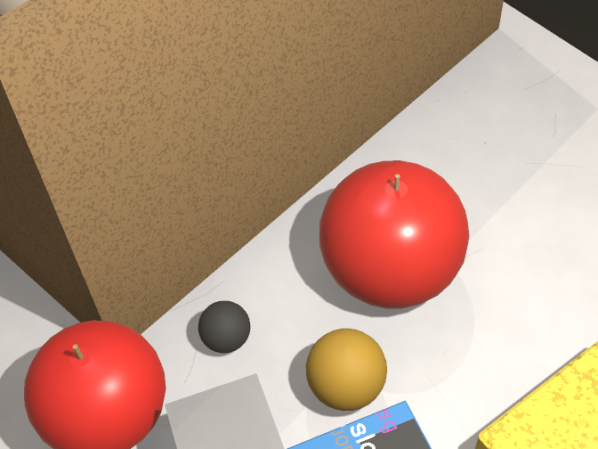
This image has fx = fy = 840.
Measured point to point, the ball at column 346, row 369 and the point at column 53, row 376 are 142mm apart.
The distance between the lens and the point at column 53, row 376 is 400mm.
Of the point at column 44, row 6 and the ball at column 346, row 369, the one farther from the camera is the ball at column 346, row 369.
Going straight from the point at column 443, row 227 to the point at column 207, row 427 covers 158mm.
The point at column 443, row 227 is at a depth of 440mm.
